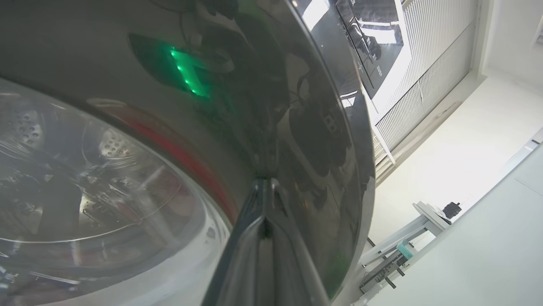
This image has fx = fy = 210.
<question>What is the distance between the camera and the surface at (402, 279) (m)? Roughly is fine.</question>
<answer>about 1.2 m</answer>
